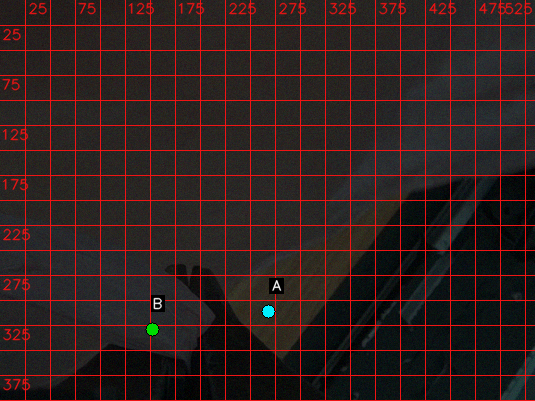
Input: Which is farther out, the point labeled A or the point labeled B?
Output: The point labeled A.
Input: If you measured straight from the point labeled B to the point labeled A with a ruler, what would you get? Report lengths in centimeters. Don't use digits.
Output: Thirty-one centimetres.
